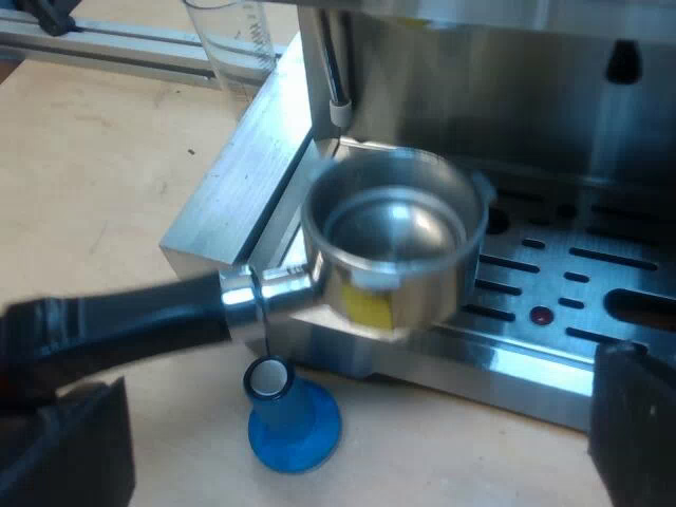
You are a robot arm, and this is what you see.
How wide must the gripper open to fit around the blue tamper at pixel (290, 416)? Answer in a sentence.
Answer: For the blue tamper at pixel (290, 416), the width is 4.8 cm.
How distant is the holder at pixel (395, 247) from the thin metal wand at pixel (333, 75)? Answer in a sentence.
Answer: The segment joining the thin metal wand at pixel (333, 75) and the holder at pixel (395, 247) has a length of 15.6 cm.
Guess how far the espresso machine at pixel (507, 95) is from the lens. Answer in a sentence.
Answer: The espresso machine at pixel (507, 95) has a depth from the camera of 34.1 cm.
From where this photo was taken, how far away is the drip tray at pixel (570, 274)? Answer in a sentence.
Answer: The drip tray at pixel (570, 274) sits 33.1 cm from the camera.
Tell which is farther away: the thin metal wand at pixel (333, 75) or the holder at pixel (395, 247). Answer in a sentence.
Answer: From the camera's viewpoint, the farther of the thin metal wand at pixel (333, 75) and the holder at pixel (395, 247) is the thin metal wand.
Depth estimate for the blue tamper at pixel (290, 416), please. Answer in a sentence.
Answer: In this image, the depth of the blue tamper at pixel (290, 416) is roughly 31.4 cm.
